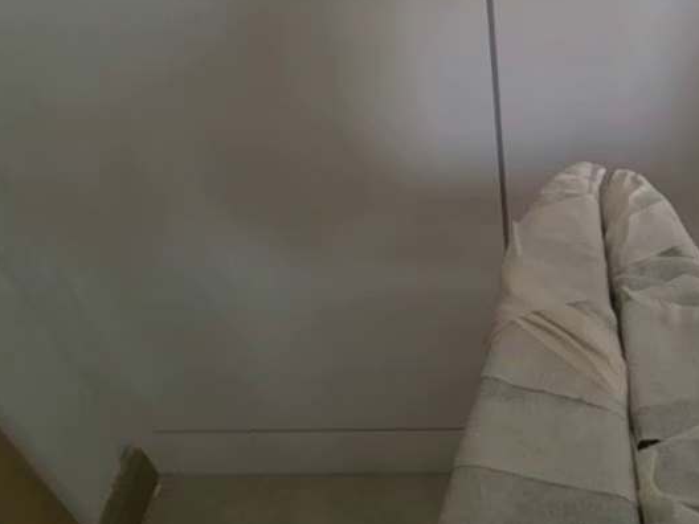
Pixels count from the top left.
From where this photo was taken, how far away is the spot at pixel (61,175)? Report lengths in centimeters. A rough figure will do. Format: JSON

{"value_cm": 82}

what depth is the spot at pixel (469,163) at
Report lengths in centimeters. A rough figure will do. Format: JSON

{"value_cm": 75}

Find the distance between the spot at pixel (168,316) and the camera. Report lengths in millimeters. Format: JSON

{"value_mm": 956}

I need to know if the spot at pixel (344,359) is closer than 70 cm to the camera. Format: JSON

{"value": false}

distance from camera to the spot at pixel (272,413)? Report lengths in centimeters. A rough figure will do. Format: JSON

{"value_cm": 108}

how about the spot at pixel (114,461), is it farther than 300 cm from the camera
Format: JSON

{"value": false}

